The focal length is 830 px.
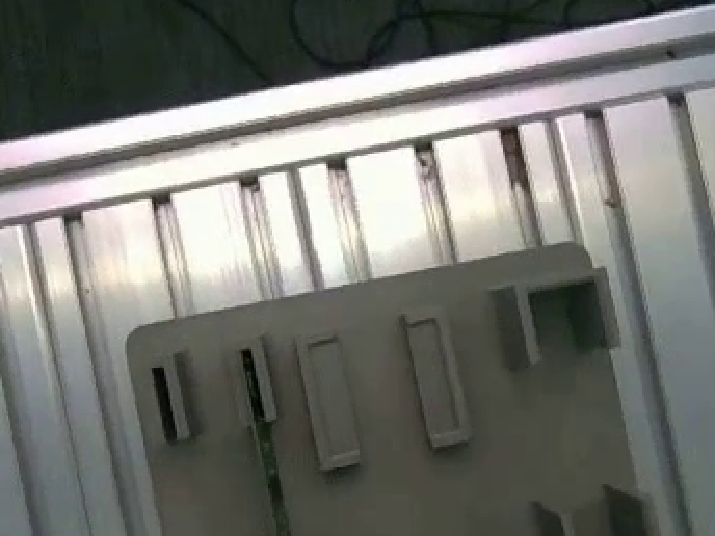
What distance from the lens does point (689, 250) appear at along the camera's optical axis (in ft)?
1.242

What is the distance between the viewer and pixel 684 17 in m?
0.387

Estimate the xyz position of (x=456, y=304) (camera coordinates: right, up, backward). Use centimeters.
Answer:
(4.3, -1.6, -36.2)

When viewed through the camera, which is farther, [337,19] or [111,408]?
[337,19]

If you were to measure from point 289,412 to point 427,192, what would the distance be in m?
0.117

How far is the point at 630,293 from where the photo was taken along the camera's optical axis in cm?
37.8

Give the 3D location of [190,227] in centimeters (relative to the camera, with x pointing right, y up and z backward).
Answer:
(-7.4, 1.8, -36.7)

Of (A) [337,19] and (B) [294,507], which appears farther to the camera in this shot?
(A) [337,19]

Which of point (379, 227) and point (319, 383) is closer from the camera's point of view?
point (319, 383)

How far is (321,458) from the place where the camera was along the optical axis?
1.123 ft

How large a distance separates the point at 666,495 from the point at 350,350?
0.159m

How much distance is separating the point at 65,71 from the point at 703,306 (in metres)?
1.058

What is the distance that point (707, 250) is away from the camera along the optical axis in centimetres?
38.1

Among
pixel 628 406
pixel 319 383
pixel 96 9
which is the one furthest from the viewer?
pixel 96 9

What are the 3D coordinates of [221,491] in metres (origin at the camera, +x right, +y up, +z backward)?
(-0.059, -0.096, -0.348)

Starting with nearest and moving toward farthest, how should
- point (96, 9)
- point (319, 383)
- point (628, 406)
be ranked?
point (319, 383), point (628, 406), point (96, 9)

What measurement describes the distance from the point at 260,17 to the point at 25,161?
0.928 m

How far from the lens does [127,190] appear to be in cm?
36.6

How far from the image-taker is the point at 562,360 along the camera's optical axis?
14.32 inches

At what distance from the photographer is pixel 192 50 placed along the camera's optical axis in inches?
48.08

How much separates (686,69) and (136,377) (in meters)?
0.284

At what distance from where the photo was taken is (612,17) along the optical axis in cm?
127.4

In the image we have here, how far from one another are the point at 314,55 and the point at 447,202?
35.90 inches
